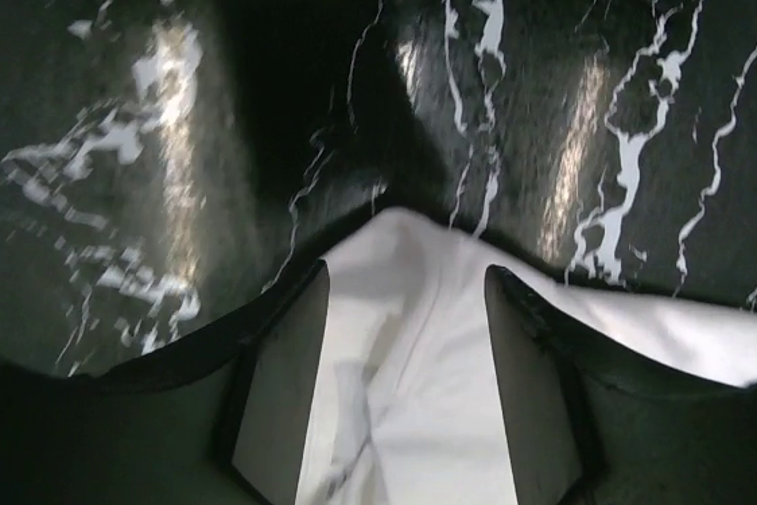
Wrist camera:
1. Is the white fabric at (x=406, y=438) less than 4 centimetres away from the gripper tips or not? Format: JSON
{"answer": false}
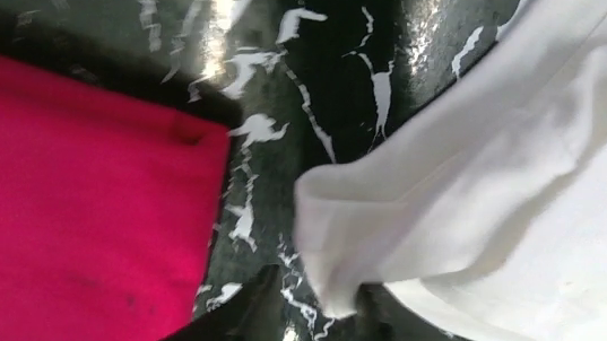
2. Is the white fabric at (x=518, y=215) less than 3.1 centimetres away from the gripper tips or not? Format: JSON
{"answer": false}
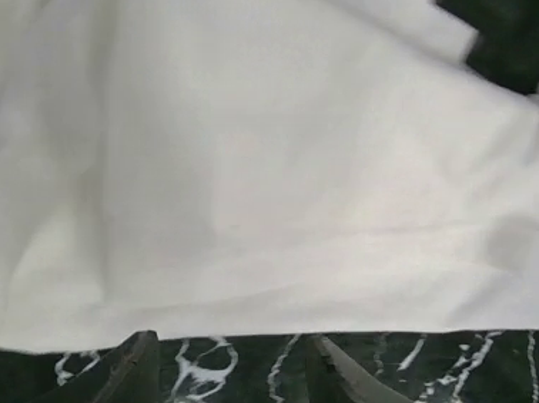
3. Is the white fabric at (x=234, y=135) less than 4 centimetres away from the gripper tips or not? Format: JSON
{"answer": false}
